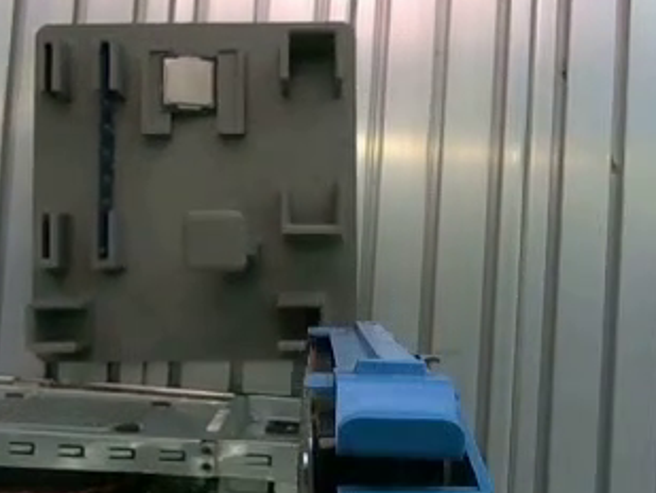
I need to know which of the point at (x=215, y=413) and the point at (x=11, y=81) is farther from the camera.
the point at (x=11, y=81)
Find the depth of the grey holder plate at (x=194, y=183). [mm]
541 millimeters
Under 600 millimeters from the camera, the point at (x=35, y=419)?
yes
